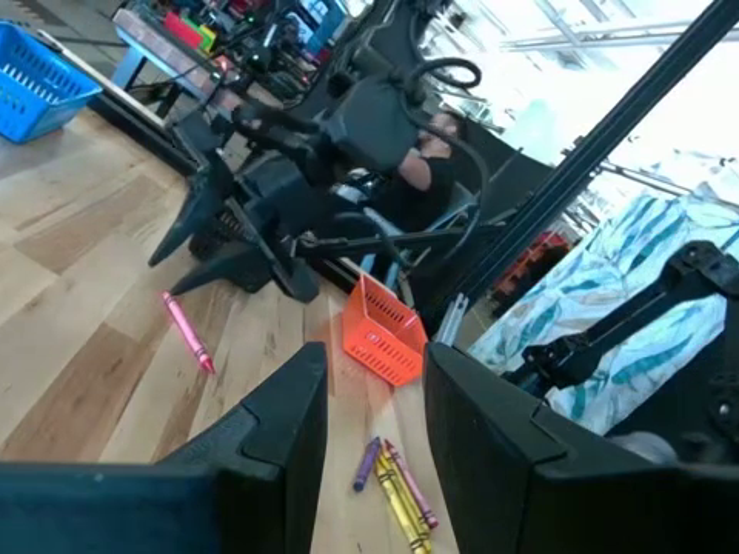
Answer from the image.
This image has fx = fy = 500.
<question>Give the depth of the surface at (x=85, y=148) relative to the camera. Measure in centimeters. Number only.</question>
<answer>55</answer>
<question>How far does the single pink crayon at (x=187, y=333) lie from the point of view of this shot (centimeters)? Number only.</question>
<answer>41</answer>
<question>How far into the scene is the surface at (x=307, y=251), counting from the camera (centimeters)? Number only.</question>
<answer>78</answer>
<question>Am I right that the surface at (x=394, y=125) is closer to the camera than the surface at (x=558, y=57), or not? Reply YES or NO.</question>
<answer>YES</answer>
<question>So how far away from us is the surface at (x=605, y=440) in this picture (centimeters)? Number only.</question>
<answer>7</answer>
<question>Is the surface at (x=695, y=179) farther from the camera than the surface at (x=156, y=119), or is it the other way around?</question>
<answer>surface at (x=695, y=179)</answer>
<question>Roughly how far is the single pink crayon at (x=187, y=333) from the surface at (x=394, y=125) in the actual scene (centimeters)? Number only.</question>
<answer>24</answer>
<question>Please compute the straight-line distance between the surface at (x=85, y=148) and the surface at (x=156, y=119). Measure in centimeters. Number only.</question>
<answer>22</answer>
